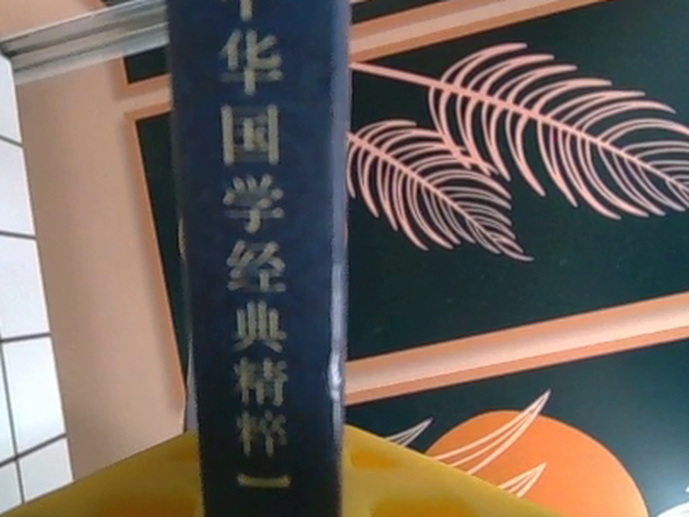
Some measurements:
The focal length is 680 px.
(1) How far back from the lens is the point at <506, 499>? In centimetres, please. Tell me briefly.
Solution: From where the picture was taken, the point at <506, 499> is about 7.4 cm away.
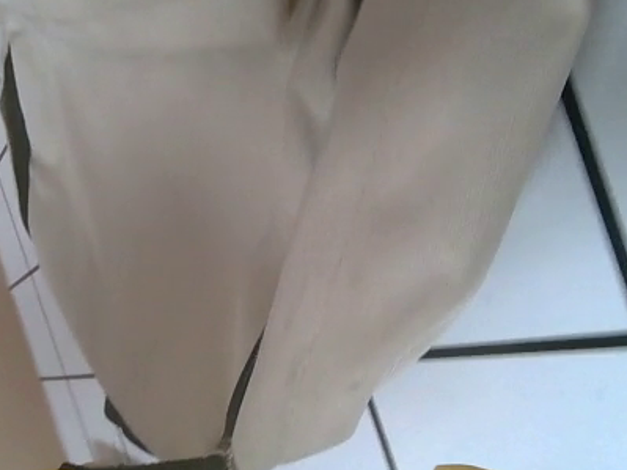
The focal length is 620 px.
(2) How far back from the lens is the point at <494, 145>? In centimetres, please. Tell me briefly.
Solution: From where the picture was taken, the point at <494, 145> is about 13.9 cm away.
